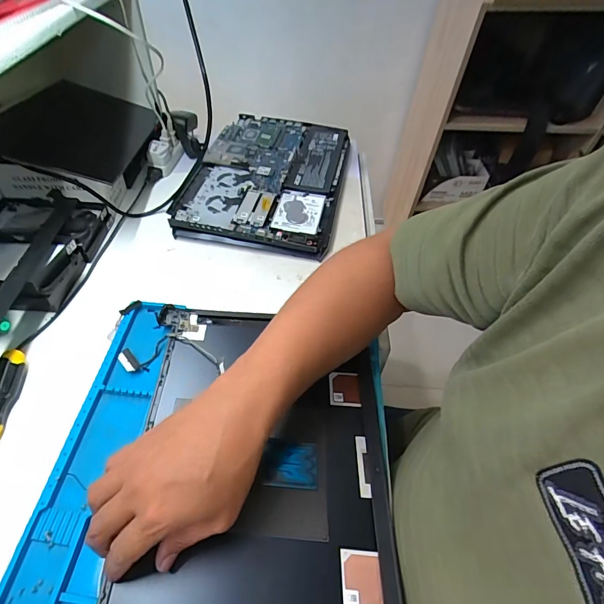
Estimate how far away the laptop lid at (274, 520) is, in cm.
37.3
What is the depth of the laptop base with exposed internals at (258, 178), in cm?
69.7
